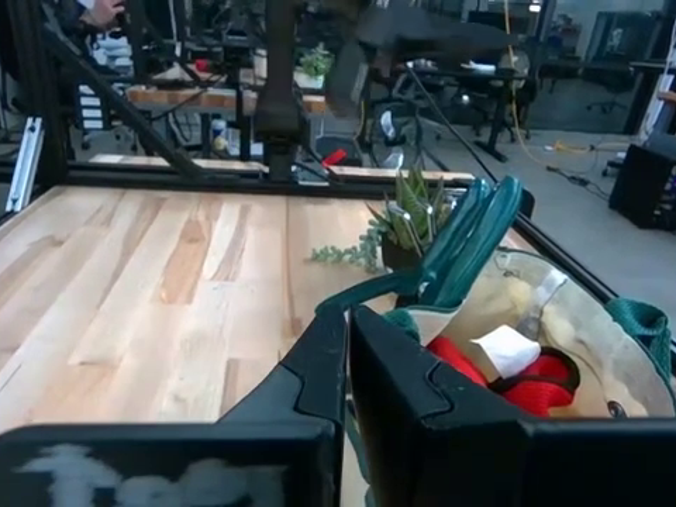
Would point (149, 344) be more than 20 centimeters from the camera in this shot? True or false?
True
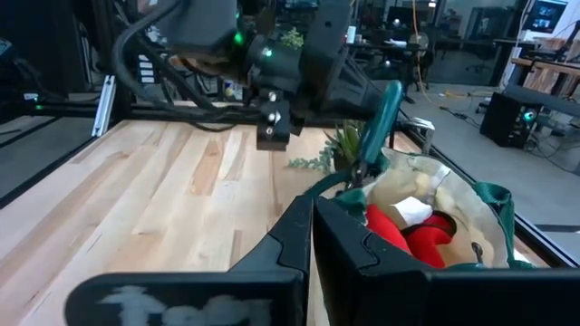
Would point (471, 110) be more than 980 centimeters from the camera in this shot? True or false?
False
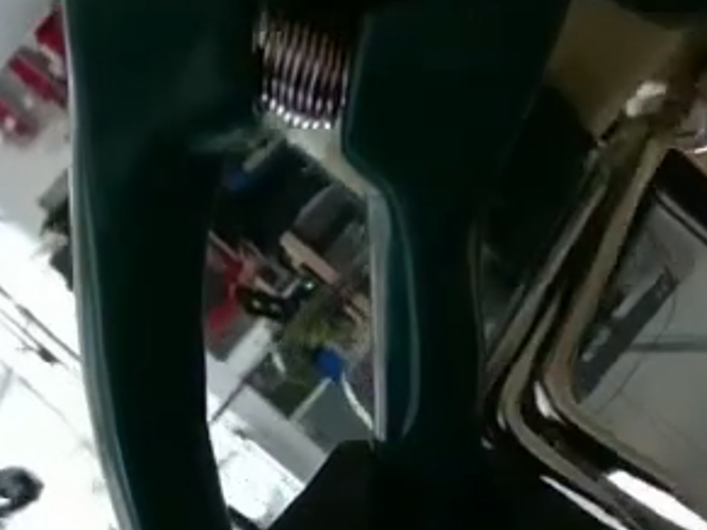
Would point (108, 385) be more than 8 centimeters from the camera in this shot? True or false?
True
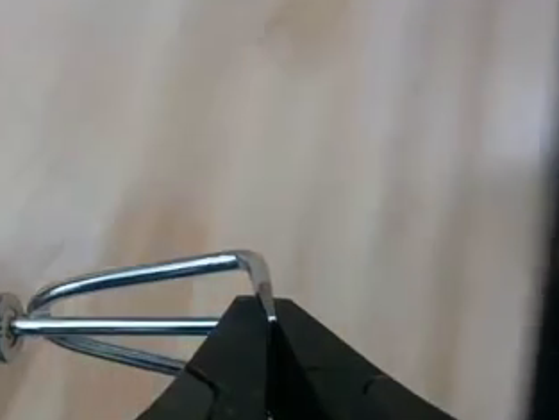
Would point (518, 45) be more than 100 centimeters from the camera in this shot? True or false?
False
